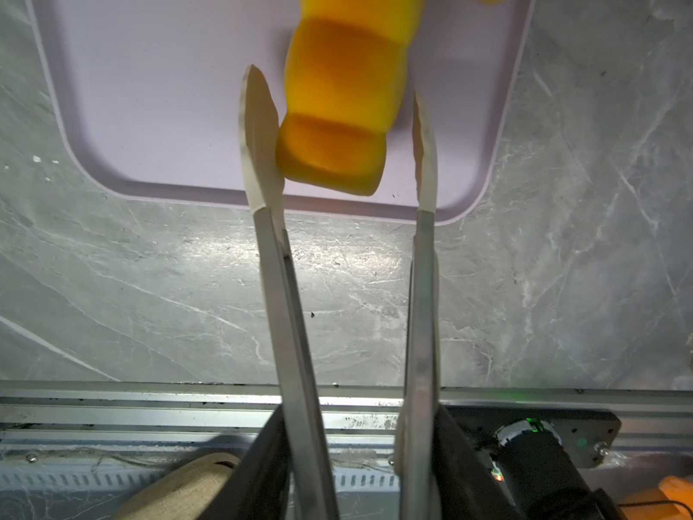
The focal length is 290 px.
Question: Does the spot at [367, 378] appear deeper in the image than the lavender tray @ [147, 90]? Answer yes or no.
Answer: Yes.

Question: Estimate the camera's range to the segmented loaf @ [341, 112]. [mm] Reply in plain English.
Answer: Around 118 mm.

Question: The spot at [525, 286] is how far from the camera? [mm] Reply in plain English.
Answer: It's about 240 mm away.

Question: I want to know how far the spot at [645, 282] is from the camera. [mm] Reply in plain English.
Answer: The spot at [645, 282] sits about 240 mm away.

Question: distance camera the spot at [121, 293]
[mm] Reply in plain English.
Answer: It's 239 mm away.

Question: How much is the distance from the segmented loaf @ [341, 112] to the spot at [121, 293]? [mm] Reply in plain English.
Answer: 229 mm or so.

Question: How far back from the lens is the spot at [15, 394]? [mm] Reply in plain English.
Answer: Roughly 276 mm from the viewpoint.

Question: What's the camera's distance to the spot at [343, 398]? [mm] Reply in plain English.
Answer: About 285 mm from the camera.

